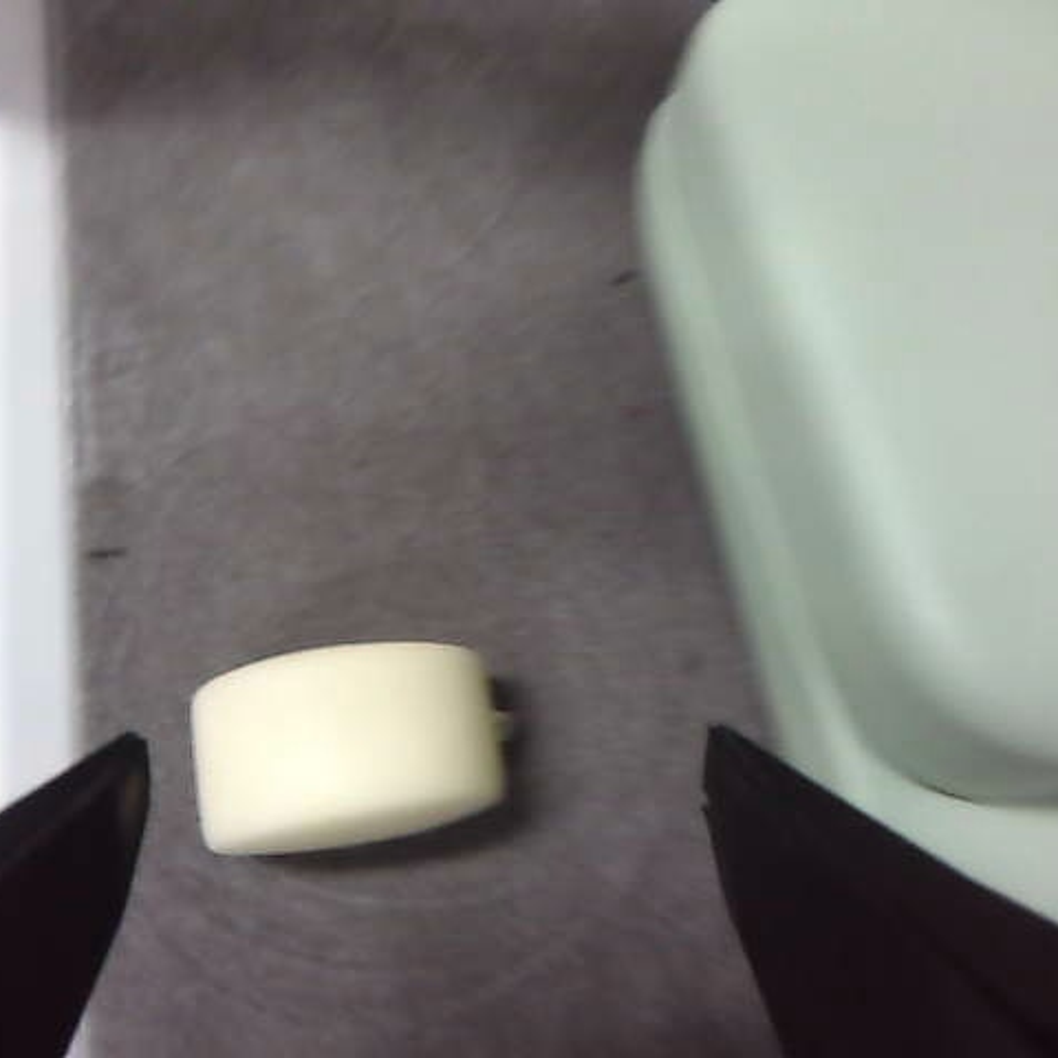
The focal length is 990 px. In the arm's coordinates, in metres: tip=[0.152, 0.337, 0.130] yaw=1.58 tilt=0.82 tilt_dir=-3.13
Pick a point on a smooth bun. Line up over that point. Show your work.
Smooth bun: pixel (347, 748)
Where the gripper would land: (426, 866)
Error right in the image ≈ -0.016 m
Error up in the image ≈ 0.017 m
Image right, in the arm's axes = (cos(yaw), sin(yaw)) = (cos(1.58), sin(1.58)) = (-0.009, 1.000)
Image up, in the arm's axes = (-sin(yaw), cos(yaw)) = (-1.000, -0.009)
Move = error right × image right + error up × image up = -0.016 × (-0.009, 1.000) + 0.017 × (-1.000, -0.009) = (-0.017, -0.016) m
Target = tip + move = (0.152, 0.337) + (-0.017, -0.016) = (0.135, 0.321) m
Distance to move = √((-0.017)² + (-0.016)²) = 0.023 m
Lined up to begin with (within 0.02 m)? 0.023 ≥ 0.02, so no
